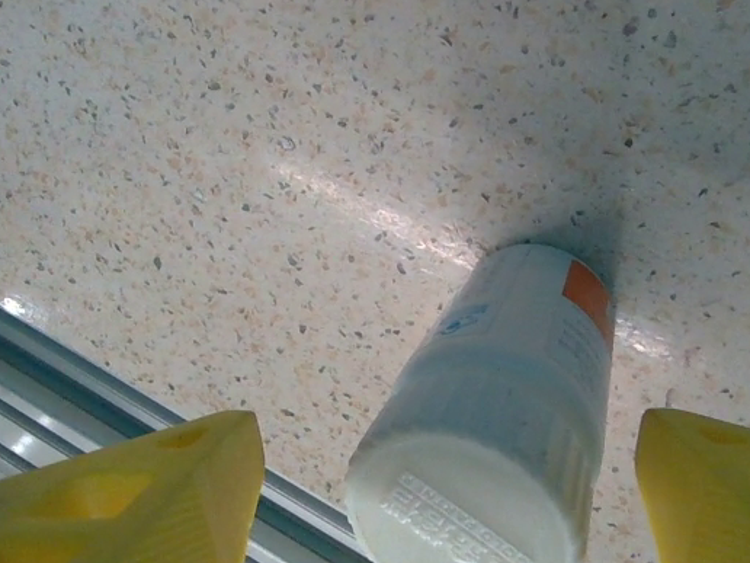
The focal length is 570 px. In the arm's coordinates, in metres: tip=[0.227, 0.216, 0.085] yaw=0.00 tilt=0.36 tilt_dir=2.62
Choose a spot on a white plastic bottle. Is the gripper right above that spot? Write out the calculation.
White plastic bottle: at (474, 469)
Where the gripper would land: (448, 438)
Offset right in the picture: about 0.005 m
Offset up in the picture: about -0.004 m
Picture right, in the arm's axes = (cos(yaw), sin(yaw)) = (cos(0.00), sin(0.00)) = (1.000, 0.000)
Picture up, in the arm's axes = (-sin(yaw), cos(yaw)) = (0.000, 1.000)
Move = offset right * picture right + offset up * picture up = 0.005 * (1.000, 0.000) + (-0.004) * (0.000, 1.000) = (0.005, -0.004) m
New position = tip + move = (0.227, 0.216) + (0.005, -0.004) = (0.232, 0.212) m
Distance to move = sqrt(0.005^2 + (-0.004)^2) = 0.006 m
Lined up (within 0.02 m)? 0.006 < 0.02, so yes
